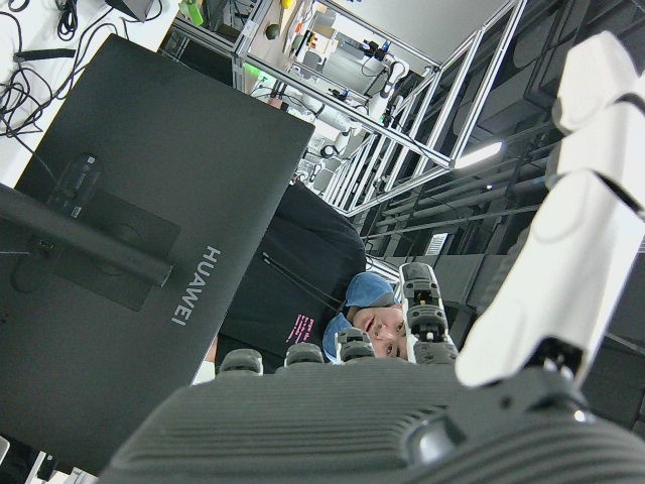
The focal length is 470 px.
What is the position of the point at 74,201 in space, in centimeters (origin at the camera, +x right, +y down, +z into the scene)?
(-32.6, -5.8, 61.0)

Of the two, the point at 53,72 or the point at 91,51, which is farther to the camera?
the point at 91,51

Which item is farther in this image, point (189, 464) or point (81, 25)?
point (81, 25)

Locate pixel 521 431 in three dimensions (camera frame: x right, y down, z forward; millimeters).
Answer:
(31, 29, 73)

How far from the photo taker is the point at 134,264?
1.761 feet

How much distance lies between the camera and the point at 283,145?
2.104 ft

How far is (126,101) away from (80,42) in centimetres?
26.5

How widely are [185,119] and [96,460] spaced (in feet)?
1.481

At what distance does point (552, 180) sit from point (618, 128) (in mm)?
15

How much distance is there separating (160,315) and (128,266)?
0.092 meters

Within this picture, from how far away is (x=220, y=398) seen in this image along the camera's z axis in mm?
98

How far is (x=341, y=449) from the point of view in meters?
0.084

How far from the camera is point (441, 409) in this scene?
0.293 ft

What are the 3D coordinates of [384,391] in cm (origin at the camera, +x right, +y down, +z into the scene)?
(1.3, 3.1, 10.1)

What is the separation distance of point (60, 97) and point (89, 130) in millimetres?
252

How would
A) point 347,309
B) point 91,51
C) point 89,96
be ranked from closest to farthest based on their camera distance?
point 89,96, point 91,51, point 347,309

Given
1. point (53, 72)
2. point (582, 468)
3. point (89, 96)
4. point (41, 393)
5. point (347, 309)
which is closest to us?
point (582, 468)

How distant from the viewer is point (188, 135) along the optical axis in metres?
0.630

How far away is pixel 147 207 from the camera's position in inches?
24.12

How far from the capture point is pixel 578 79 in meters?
0.105

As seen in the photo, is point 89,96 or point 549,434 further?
point 89,96

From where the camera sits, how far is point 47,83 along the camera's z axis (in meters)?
0.753

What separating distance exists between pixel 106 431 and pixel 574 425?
0.631 meters
